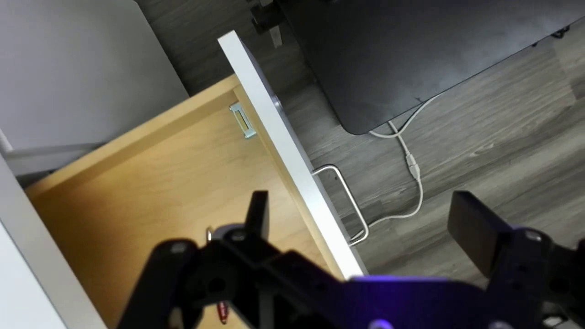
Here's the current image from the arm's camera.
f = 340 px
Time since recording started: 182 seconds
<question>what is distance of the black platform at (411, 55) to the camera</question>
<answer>384 mm</answer>
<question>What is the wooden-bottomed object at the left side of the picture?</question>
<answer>It is an open drawer.</answer>
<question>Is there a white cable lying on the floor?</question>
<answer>Yes, a white cable is lying on the floor.</answer>
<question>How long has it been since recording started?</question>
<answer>182 seconds</answer>
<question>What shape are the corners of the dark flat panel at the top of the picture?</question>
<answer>Rounded</answer>
